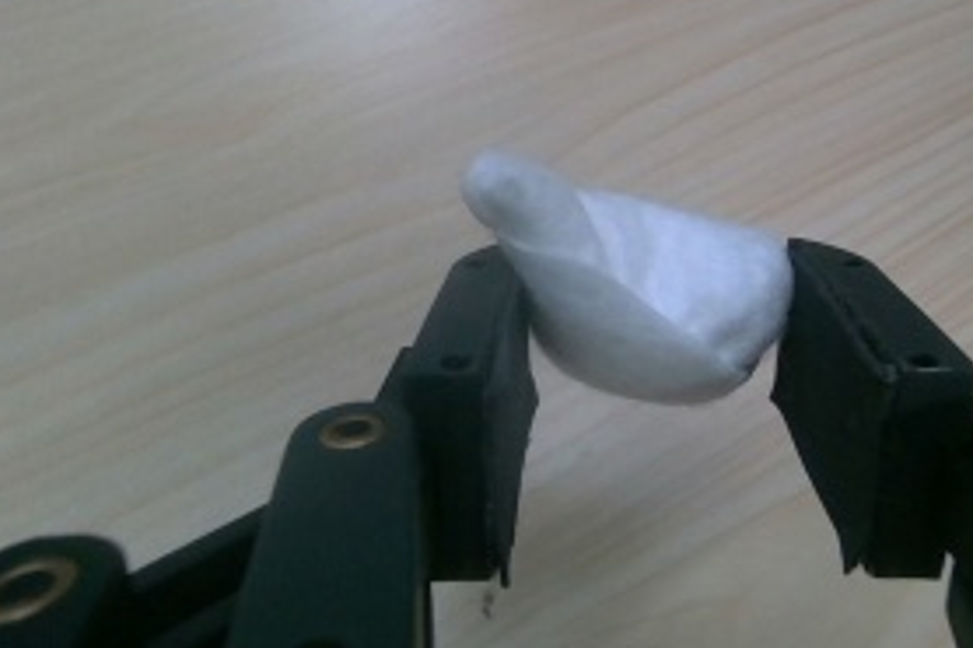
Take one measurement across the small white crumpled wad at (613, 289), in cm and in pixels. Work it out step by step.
Physical size ~ 3.5 cm
Endpoints: (508, 257), (776, 339)
Size in pixels = sqrt((776 - 508)**2 + (339 - 257)**2) = 280 px
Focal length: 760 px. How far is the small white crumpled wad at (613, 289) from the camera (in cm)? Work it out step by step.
Distance = focal length * physical size / size in pixels = 760 * 3.5 / 280 = 9.5 cm
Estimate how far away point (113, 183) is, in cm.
17.7
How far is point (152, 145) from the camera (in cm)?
18.4
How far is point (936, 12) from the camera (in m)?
0.262
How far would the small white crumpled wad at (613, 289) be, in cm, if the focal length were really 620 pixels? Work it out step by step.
Distance = focal length * physical size / size in pixels = 620 * 3.5 / 280 = 7.8 cm
